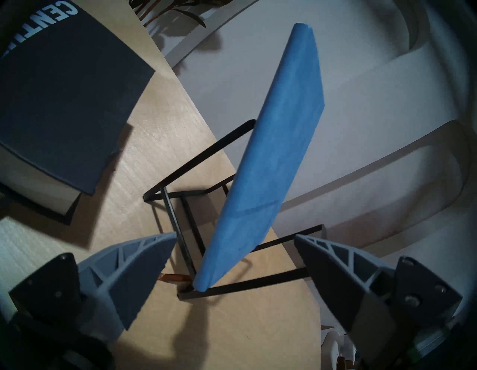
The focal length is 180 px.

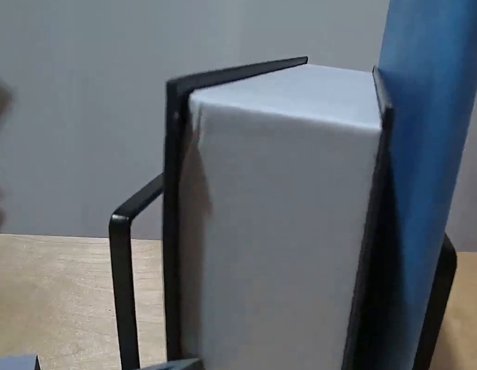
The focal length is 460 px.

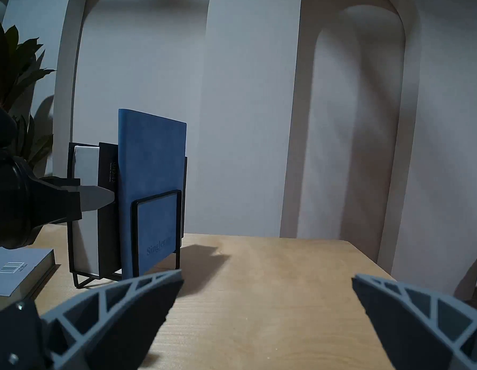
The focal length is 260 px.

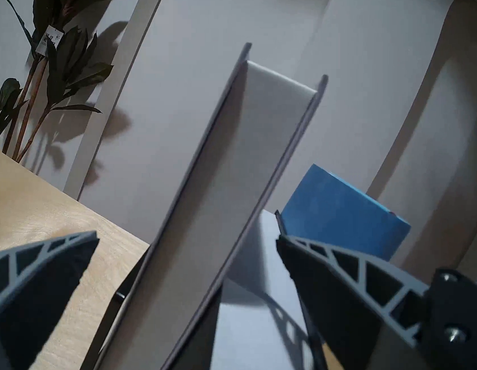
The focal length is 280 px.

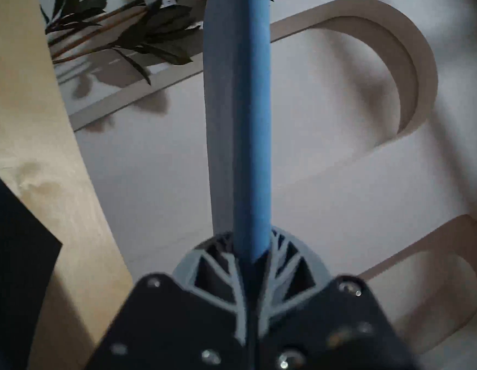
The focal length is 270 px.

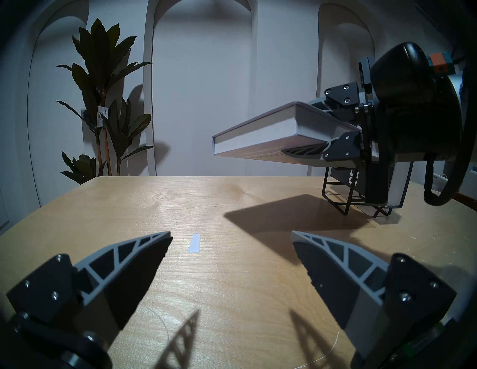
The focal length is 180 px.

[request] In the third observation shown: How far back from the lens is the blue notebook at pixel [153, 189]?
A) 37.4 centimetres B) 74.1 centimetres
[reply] A)
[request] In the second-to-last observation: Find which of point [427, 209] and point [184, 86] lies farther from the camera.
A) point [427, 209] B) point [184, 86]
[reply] B)
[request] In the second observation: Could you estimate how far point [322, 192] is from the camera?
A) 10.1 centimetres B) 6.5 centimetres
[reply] A)
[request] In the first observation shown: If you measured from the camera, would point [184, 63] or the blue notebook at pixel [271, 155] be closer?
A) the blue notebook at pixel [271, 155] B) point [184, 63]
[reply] A)
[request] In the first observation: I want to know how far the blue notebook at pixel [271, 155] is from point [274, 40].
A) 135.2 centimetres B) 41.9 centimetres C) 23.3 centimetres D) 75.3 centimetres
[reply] A)
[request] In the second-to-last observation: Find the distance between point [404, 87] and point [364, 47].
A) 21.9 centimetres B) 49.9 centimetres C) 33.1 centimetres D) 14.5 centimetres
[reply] C)
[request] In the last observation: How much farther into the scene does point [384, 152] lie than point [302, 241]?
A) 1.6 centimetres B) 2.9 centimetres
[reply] B)
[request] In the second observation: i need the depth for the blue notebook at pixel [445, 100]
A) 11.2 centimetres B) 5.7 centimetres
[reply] A)
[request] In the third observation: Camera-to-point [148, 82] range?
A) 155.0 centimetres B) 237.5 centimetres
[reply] A)
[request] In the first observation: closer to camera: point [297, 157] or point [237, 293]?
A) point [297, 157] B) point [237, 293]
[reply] A)
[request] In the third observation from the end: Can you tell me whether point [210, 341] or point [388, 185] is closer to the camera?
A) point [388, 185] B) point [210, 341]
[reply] B)
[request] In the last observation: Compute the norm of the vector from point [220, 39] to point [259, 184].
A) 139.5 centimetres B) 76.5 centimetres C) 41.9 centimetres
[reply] A)
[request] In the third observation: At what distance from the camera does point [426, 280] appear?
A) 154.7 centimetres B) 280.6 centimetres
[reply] A)
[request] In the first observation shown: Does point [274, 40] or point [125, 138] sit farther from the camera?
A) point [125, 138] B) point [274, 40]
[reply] B)
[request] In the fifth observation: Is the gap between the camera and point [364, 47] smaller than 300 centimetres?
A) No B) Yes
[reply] B)
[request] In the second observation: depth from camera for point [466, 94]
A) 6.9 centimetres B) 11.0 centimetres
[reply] B)
